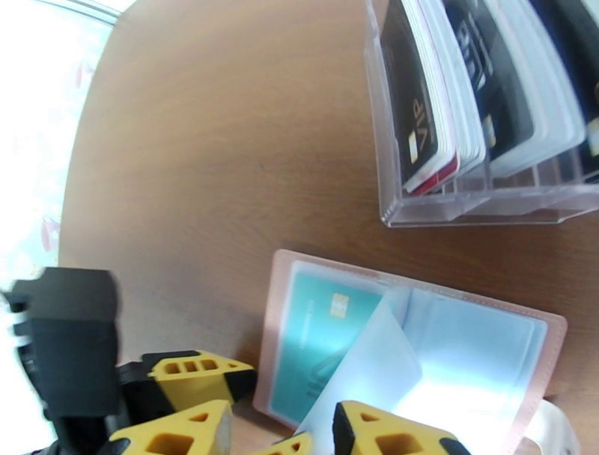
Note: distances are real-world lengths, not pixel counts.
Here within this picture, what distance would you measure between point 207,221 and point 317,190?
87 mm

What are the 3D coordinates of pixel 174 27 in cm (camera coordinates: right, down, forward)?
(-13.4, -24.9, 26.6)

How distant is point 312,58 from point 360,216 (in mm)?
108

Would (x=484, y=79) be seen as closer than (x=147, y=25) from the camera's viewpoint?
Yes

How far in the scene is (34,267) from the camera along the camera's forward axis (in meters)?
0.422

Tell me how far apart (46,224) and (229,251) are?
47.4 centimetres

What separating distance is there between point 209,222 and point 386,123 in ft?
0.437

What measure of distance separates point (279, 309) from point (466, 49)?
0.162 meters

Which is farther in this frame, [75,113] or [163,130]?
[75,113]

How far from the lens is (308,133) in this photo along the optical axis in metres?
0.174

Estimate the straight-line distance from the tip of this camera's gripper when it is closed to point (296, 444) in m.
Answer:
0.048

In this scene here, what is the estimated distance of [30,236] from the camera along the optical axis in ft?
1.342

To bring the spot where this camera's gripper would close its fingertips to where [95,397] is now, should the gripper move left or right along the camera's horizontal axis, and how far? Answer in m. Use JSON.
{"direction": "left", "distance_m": 0.070}

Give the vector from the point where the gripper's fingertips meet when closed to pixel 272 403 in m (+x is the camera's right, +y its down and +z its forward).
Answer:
(-0.015, 0.047, 0.089)

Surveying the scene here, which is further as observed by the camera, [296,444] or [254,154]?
[254,154]

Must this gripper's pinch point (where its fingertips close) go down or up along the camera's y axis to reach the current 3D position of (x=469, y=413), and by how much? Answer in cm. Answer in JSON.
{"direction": "down", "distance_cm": 3.3}

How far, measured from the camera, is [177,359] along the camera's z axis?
0.165 meters

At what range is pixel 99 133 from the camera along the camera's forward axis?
339mm

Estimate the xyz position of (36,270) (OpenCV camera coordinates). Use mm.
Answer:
(-472, 41, 425)

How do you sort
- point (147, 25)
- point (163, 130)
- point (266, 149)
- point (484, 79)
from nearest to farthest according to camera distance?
1. point (484, 79)
2. point (266, 149)
3. point (163, 130)
4. point (147, 25)

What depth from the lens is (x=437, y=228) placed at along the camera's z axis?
137 mm

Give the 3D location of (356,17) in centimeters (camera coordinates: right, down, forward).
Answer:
(4.1, -14.8, 15.6)

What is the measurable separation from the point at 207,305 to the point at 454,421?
6.82 inches

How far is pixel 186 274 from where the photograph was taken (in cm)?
22.6

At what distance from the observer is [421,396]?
13.5 centimetres

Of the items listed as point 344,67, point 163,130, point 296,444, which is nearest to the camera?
point 296,444

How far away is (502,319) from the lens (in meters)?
0.116
